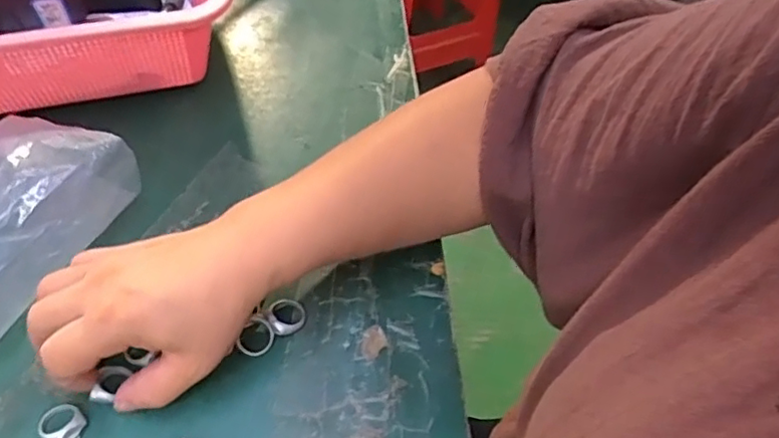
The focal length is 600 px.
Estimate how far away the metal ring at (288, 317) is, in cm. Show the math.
Endpoints: (265, 317), (306, 317)
True span: about 2.4 cm
Apparent span = 306 - 265 = 41 px
Depth = focal length * true span / apparent span = 600 * 2.4 / 41 = 35.1 cm
